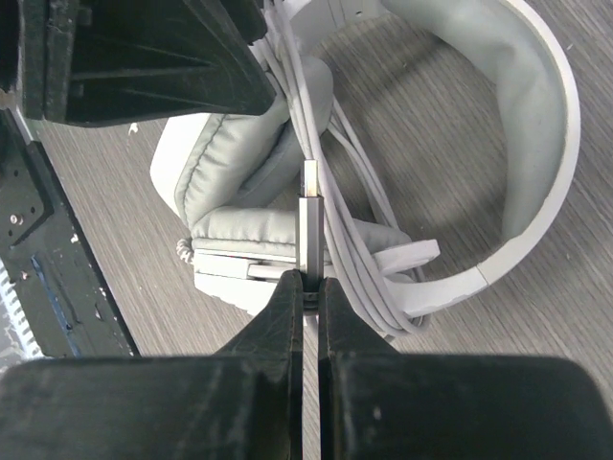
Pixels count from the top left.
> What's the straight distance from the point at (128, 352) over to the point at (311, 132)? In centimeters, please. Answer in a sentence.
The estimated distance from the point at (311, 132) to the point at (128, 352) is 27.6 centimetres.
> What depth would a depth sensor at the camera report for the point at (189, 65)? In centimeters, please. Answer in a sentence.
Seen from the camera, the point at (189, 65) lies at a depth of 14.0 centimetres.
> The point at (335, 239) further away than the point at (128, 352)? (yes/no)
No
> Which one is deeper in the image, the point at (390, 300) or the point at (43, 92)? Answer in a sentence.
Between the point at (43, 92) and the point at (390, 300), the greater distance from the camera belongs to the point at (390, 300).
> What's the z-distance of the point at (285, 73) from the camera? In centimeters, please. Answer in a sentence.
The point at (285, 73) has a depth from the camera of 18.5 centimetres.
